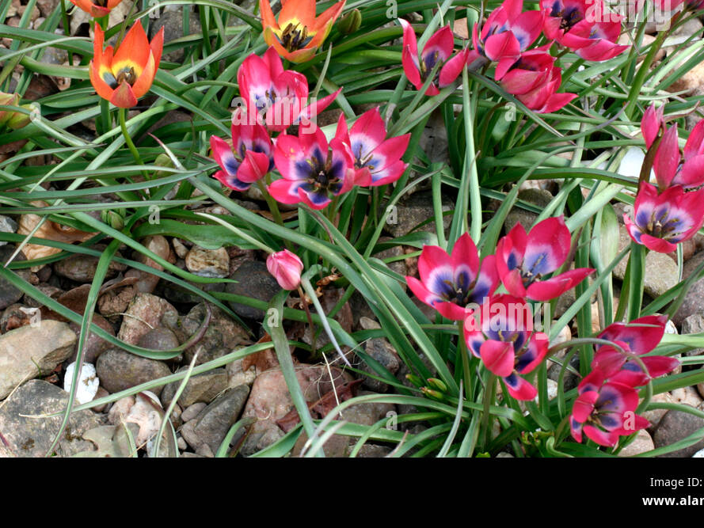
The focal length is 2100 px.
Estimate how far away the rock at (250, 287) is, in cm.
141.7
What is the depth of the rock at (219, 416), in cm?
135.2
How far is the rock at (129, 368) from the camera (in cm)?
137.8
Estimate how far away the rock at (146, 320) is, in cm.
140.1
